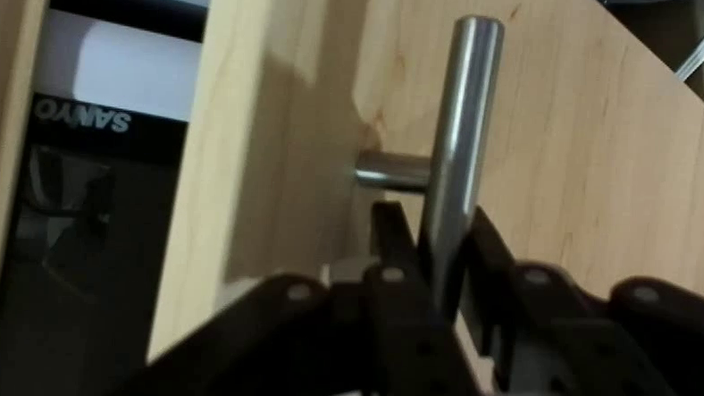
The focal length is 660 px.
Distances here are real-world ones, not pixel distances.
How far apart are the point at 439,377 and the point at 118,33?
285 millimetres

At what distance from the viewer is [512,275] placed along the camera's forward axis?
132 mm

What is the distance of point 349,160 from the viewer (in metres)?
0.178

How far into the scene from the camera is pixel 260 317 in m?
0.112

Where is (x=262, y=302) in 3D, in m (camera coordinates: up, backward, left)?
(-0.019, -0.117, 0.016)

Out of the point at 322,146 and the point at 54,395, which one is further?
the point at 54,395

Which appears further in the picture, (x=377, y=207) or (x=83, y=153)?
(x=83, y=153)

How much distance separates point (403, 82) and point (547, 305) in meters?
0.089

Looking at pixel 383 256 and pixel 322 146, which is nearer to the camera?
pixel 383 256

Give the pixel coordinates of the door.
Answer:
[560, 147]

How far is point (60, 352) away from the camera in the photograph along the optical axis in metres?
0.348

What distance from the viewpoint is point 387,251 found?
0.473 feet

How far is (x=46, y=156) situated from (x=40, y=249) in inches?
1.93

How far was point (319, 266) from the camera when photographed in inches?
6.82

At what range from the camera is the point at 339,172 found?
0.572 ft

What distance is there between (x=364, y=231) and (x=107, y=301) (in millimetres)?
227

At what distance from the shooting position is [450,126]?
0.497ft

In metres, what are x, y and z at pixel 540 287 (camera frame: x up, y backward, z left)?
(-0.017, -0.128, -0.035)
